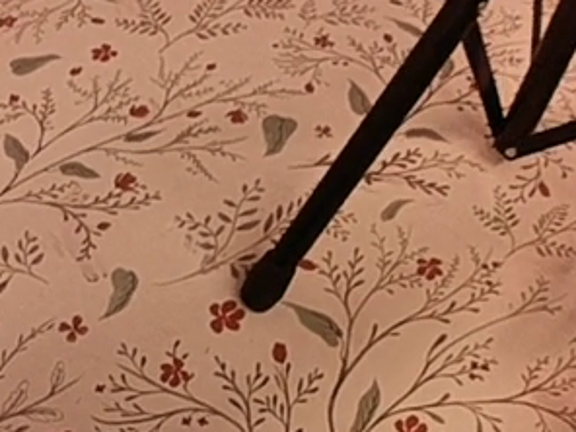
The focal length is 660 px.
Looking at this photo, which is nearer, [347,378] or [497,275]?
[347,378]

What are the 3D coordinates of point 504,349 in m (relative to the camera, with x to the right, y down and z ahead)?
(0.104, 0.062, 0.301)

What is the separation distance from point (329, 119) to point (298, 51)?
0.214ft

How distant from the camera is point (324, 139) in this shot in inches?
14.65

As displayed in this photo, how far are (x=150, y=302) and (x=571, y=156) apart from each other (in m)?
0.273

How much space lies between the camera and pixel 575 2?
28.9 centimetres

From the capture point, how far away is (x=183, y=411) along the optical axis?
0.263m

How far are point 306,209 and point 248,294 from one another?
5.0 centimetres

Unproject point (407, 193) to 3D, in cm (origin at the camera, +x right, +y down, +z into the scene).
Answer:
(6.5, -1.2, 35.5)

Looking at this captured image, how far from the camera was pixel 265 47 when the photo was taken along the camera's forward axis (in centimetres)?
41.8

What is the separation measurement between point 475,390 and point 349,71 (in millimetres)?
219

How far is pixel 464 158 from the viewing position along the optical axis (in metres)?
0.379

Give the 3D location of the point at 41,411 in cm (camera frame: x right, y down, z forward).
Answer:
(-10.2, 8.0, 25.3)

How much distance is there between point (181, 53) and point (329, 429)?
25.0 centimetres

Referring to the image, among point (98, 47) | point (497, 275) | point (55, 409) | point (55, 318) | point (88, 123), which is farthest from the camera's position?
point (98, 47)

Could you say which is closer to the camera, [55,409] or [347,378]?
[55,409]

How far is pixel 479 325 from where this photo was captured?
30.7 centimetres

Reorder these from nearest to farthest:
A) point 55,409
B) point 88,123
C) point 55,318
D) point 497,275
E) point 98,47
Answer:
point 55,409
point 55,318
point 497,275
point 88,123
point 98,47

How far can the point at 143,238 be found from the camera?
31.3cm

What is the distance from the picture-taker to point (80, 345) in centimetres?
27.4

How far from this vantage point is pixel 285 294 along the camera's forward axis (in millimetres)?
304

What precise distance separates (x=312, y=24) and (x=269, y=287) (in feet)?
0.743
